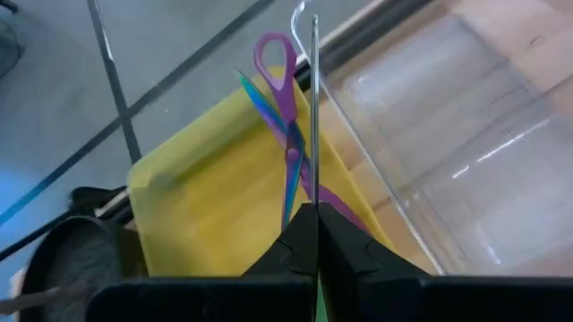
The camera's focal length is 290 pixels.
1. Compute the depth of point (44,246) in camera coordinates. I need it in feet.
0.8 feet
2. Distance from point (42,28) to point (44,246), in feet?
10.0 feet
3. Guess how far point (141,109) is from the lens. I need it in feet.
5.5 feet
4. Quick one: depth of point (42,28), in feet?
7.8 feet
5. Length of the straight line joining point (458,29) and point (43,140), in feet?
8.4 feet
6. Please compare point (43,140) and point (245,222) and say which is nearer to the camera.
Point (245,222)
7. When you look at this picture and think about how far things are from the camera, which would you say is nearer, point (458,29) or point (229,29)?
Point (458,29)
